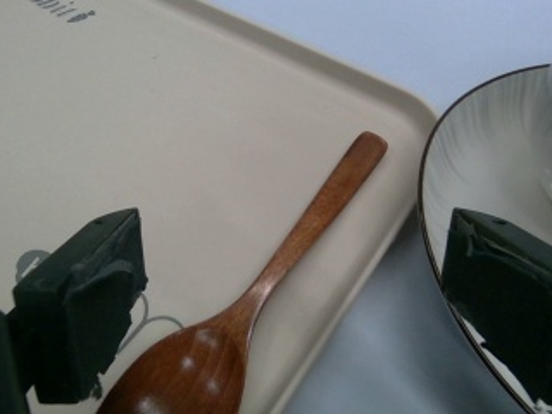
How far away does point column 206, row 380 sit from the point where this was shot in metres?
Answer:
0.128 metres
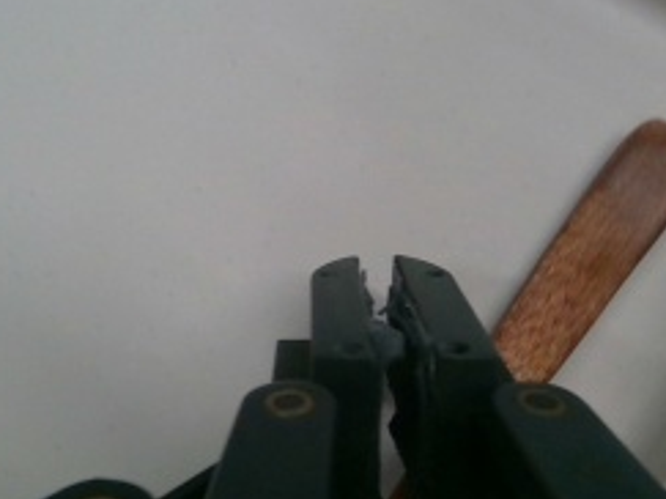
How far away does point column 409, row 204 sit from the point where this was shot in metres?
Answer:
0.126 metres
